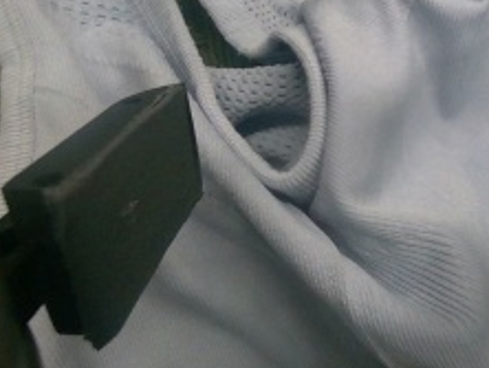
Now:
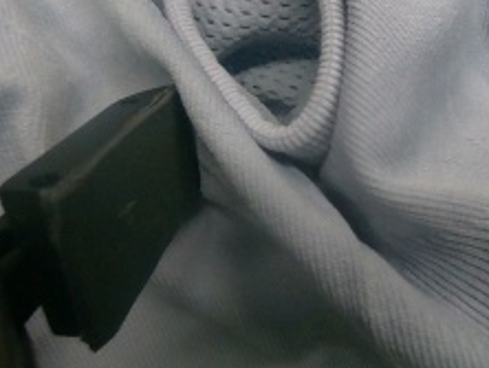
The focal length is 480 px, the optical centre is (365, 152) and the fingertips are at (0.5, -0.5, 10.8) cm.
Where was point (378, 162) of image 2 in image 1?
[352, 195]
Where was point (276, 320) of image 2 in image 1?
[276, 328]
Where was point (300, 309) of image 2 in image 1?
[296, 318]
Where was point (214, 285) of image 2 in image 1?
[227, 299]
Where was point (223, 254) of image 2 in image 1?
[233, 274]
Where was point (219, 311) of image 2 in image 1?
[230, 321]
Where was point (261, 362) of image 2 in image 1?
[263, 364]
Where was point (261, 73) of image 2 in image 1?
[263, 136]
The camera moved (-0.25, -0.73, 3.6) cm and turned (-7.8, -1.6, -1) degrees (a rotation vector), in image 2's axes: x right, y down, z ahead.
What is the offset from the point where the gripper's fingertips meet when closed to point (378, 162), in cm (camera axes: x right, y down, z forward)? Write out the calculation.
Match in image 1: (352, 195)
Lens distortion: small
Corrected for the turn = (352, 195) rotated by (7.8, 1.6, 1) degrees = (365, 129)
Disparity in y = 129 − 162 = -33 px
Pixels from centre = 129 − 152 = -23 px
Depth = (focal length × move down − pixels from centre × move ahead) / disparity = (480 × (-0.73) − (-23) × 3.6) / (-33) = (-350.4 − (-82.8)) / (-33) = -267.6 / (-33) = 8.1 cm
Right of the camera = (x − centre x) × depth / focal length = (378 − 365) × 8.1 / 480 = 0.2 cm
Down from the camera = (y − centre y) × depth / focal length = (162 − 152) × 8.1 / 480 = 0.2 cm
Offset = (right, down, depth) − fingertips = (0.2, 0.2, 8.1) − (0.5, -0.5, 10.8) = (-0.3, 0.7, -2.7) cm
Between the fingers? maybe
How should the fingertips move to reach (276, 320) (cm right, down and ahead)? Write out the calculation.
Match in image 1: (276, 328)
Lens distortion: small
Corrected for the turn = (276, 328) rotated by (7.8, 1.6, 1) degrees = (291, 255)
Disparity in y = 255 − 320 = -65 px
Pixels from centre = 255 − 152 = 103 px
Depth = (focal length × move down − pixels from centre × move ahead) / disparity = (480 × (-0.73) − 103 × 3.6) / (-65) = (-350.4 − 370.8) / (-65) = -721.2 / (-65) = 11.1 cm
Right of the camera = (x − centre x) × depth / focal length = (276 − 365) × 11.1 / 480 = -2.1 cm
Down from the camera = (y − centre y) × depth / focal length = (320 − 152) × 11.1 / 480 = 3.9 cm
Offset = (right, down, depth) − fingertips = (-2.1, 3.9, 11.1) − (0.5, -0.5, 10.8) = (-2.6, 4.4, 0.3) cm
Between the fingers? no
